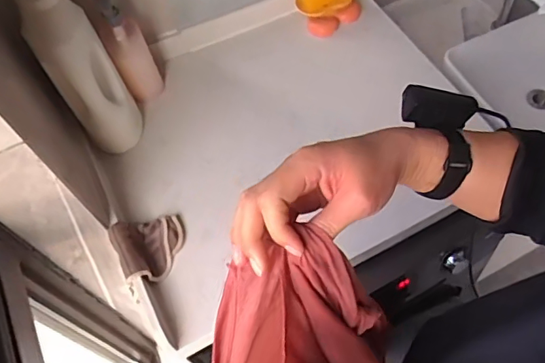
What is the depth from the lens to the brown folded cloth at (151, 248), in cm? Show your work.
Edges: (109, 237), (186, 237)
Actual size across the line of sight ≈ 12.4 cm
Size in pixels = 186 - 109 = 77 px
Focal length ≈ 510 px
Distance = focal length * actual size / size in pixels = 510 * 12.4 / 77 = 82.1 cm
